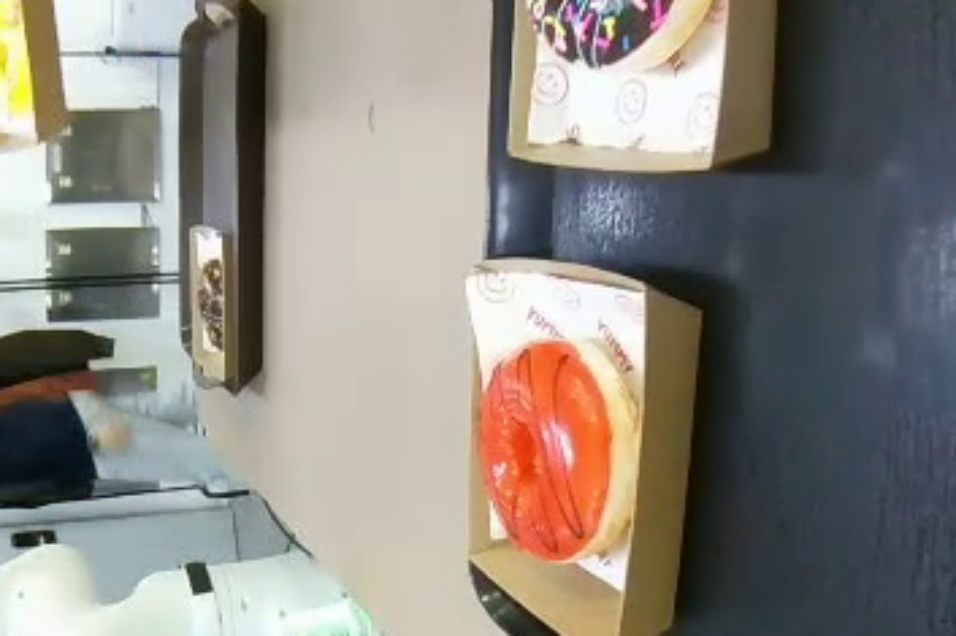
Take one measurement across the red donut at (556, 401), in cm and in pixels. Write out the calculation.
Real size ~ 8.8 cm
Opposite edges: (559, 342), (559, 561)
Size in the image = 561 - 342 = 219 px
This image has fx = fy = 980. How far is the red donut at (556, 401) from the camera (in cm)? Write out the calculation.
Distance from the camera = focal length * real size / size in the image = 980 * 8.8 / 219 = 39.4 cm
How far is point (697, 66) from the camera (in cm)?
29.2
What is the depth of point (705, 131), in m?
0.292
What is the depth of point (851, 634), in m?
0.284
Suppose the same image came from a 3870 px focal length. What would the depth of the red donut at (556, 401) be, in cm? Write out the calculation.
Distance from the camera = focal length * real size / size in the image = 3870 * 8.8 / 219 = 155.5 cm
